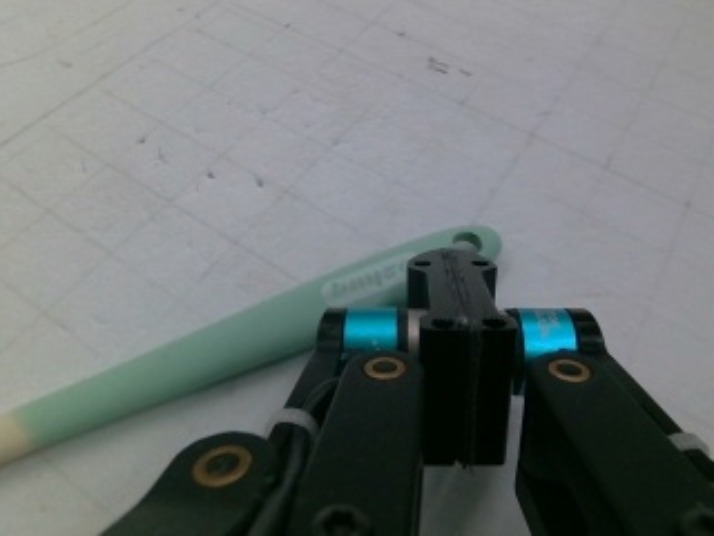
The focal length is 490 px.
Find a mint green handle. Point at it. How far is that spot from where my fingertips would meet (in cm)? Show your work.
Where the fingertips would meet: at (440, 299), depth ≈ 11.4 cm
Mint green handle: at (266, 333), depth ≈ 10.7 cm
Ahead = object depth - fingertip depth = 10.7 - 11.4 = -0.7 cm
Right of the fingertips ≈ -3.9 cm
Down from the fingertips ≈ 0.7 cm
Total distance = √(ahead² + right² + down²) = √((-0.7)² + (-3.9)² + 0.7²) = 4.0 cm
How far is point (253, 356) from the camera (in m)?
0.107
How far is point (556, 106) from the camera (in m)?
0.157
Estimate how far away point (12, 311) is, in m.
0.114
